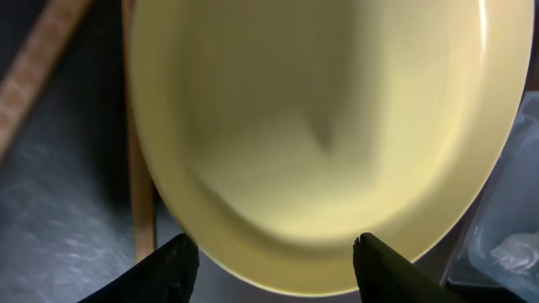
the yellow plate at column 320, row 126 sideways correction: Right by 2.3 cm.
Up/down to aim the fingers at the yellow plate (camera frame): Up.
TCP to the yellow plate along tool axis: 4.6 cm.
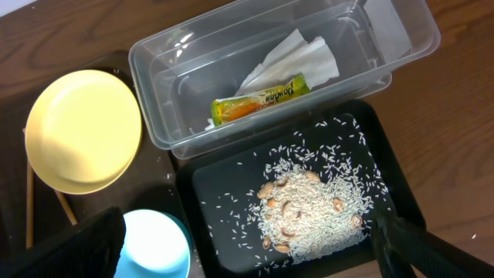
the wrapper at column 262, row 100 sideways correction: Right by 2.2 cm.
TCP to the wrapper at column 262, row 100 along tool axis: 25.1 cm.
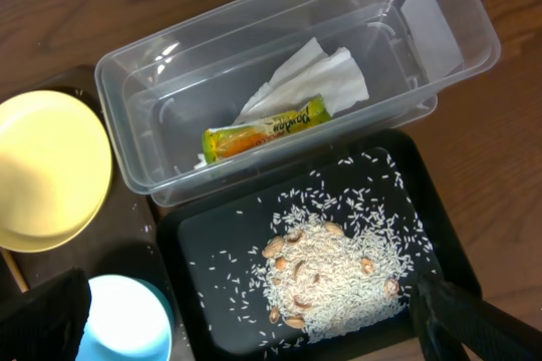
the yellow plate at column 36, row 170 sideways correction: Left by 25.2 cm.
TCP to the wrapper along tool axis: 24.5 cm.
